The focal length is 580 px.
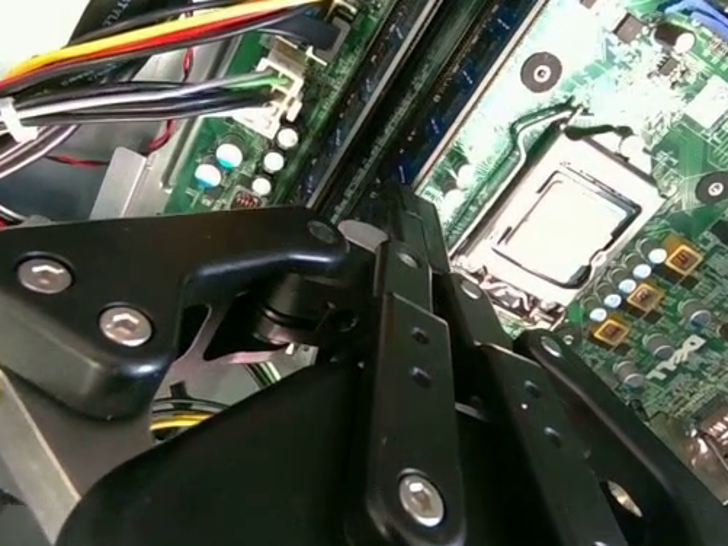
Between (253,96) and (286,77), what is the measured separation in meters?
0.012

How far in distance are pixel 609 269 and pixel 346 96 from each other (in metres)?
0.110

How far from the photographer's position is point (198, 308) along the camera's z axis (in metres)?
0.099

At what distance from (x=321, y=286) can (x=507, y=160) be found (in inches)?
3.77

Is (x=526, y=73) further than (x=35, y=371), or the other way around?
(x=526, y=73)

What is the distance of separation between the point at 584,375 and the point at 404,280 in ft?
0.139

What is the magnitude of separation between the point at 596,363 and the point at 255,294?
0.557ft

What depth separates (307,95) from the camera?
16.3cm

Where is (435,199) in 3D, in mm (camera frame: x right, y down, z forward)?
(23, -24, 188)

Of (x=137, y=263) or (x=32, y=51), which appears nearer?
(x=137, y=263)

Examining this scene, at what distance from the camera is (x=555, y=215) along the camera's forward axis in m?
0.188

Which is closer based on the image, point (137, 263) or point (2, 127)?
point (137, 263)

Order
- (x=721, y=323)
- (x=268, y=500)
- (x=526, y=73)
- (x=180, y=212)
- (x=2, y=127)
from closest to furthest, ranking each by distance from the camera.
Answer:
(x=268, y=500), (x=2, y=127), (x=526, y=73), (x=180, y=212), (x=721, y=323)

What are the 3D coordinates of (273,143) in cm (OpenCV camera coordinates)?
(-2.6, -3.8, 16.8)

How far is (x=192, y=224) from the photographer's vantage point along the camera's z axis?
99mm

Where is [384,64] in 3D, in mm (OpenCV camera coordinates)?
(5, -53, 145)

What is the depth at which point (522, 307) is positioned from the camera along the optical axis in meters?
0.211

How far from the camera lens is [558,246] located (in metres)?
0.194

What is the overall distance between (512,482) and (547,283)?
13.1cm

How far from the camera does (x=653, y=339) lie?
0.224m

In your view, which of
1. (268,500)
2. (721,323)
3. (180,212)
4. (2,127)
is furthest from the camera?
(721,323)

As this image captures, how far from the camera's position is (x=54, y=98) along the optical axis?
0.114 meters

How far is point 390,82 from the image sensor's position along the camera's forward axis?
0.536 ft
